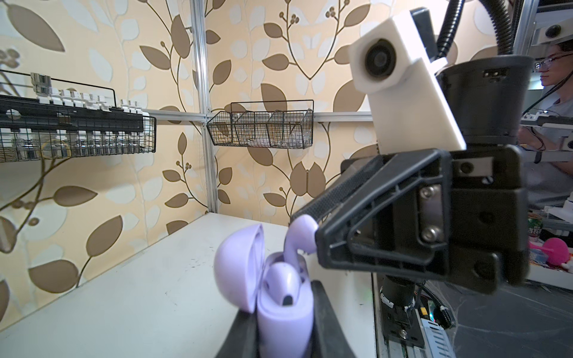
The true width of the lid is 2.0 cm.
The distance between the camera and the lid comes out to 7.4 cm.
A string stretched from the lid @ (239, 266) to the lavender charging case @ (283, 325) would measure 2.4 cm.
